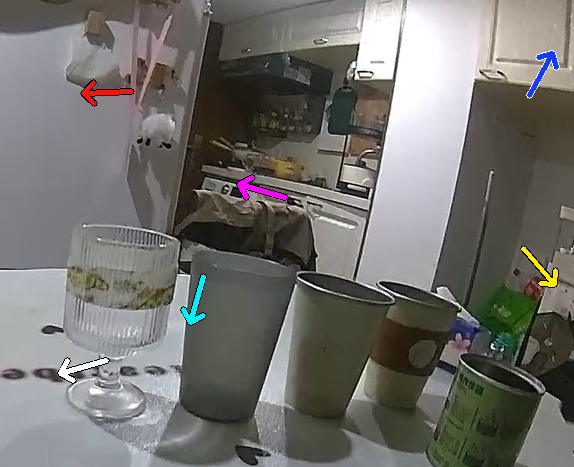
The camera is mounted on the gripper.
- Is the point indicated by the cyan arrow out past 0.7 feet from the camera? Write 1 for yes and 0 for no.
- 1
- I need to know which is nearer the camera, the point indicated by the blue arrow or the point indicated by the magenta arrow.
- Of the point indicated by the blue arrow and the point indicated by the magenta arrow, the one in front from the camera's view is the point indicated by the blue arrow.
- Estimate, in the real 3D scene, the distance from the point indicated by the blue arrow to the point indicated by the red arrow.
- The real-world distance between the point indicated by the blue arrow and the point indicated by the red arrow is approximately 4.9 feet.
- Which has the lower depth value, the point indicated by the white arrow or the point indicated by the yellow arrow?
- Depth-wise, of the point indicated by the white arrow and the point indicated by the yellow arrow, the nearer is the point indicated by the white arrow.
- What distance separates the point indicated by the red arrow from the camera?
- In this image, the depth of the point indicated by the red arrow is roughly 4.0 feet.
